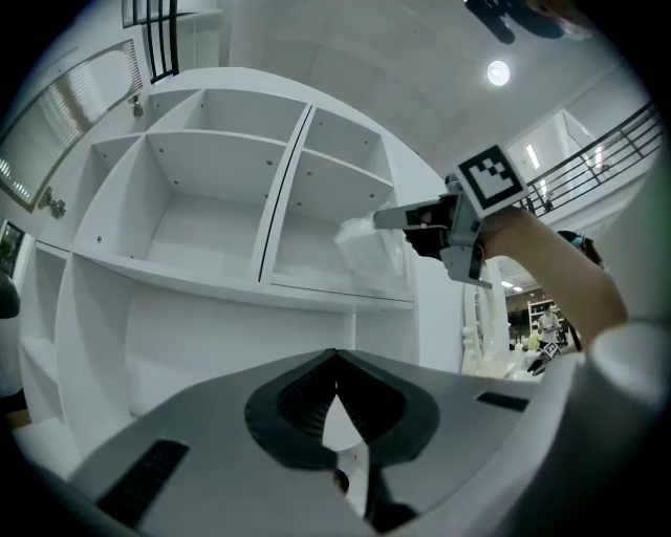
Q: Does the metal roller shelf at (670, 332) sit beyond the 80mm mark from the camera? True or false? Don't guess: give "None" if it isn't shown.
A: None
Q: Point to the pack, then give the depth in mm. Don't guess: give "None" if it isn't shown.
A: (370, 252), 252mm
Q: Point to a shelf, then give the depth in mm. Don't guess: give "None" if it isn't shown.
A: (209, 282), 179mm
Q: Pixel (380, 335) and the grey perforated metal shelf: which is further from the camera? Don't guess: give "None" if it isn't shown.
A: None
